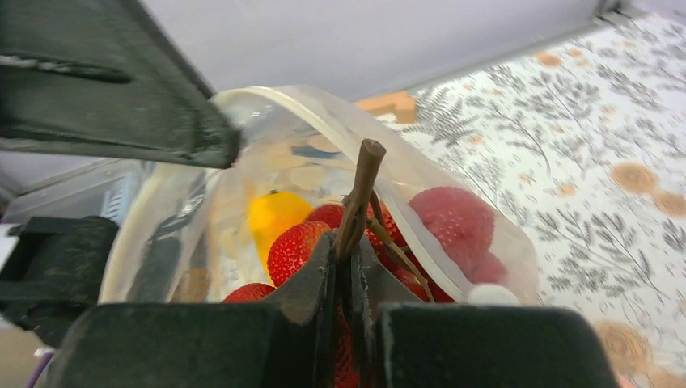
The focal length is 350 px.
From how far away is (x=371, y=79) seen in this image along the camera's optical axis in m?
0.58

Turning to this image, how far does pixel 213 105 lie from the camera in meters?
0.11

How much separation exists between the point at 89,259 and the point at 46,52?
0.21m

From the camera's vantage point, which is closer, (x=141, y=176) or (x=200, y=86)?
(x=200, y=86)

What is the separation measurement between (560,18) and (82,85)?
0.71 metres

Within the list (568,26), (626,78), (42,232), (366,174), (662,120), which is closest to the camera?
(366,174)

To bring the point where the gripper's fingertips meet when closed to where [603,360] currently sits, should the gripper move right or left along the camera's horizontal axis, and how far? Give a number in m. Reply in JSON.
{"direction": "right", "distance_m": 0.024}

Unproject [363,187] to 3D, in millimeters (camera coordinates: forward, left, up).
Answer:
(101, -5, 3)

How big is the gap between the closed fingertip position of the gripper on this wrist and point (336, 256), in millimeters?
34

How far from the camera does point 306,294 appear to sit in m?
0.08

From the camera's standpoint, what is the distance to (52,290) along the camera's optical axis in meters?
0.23

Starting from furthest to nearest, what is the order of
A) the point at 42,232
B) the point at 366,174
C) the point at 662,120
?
the point at 662,120 → the point at 42,232 → the point at 366,174

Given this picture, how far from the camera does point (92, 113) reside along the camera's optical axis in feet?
0.33

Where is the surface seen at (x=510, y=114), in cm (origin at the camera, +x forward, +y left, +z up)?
(44.5, -21.0, 10.7)

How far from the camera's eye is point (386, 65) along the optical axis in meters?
0.56

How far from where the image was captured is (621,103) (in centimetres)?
42.0

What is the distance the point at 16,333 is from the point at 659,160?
0.72 metres

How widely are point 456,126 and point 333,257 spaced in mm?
384

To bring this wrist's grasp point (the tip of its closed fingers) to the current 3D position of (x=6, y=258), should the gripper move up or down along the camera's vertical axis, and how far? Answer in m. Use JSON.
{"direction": "down", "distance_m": 0.023}

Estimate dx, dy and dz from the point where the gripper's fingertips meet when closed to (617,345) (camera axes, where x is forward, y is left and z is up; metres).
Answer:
(0.122, -0.213, -0.097)

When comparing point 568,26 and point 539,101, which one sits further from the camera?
point 568,26

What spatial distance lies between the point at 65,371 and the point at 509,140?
45.5 centimetres

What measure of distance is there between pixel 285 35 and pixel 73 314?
40.8 cm

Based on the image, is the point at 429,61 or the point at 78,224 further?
the point at 429,61

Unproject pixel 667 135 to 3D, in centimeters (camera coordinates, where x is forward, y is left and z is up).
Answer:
(38.0, -35.3, 6.9)

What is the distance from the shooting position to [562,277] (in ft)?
1.02

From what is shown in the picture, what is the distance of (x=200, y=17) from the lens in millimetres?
441
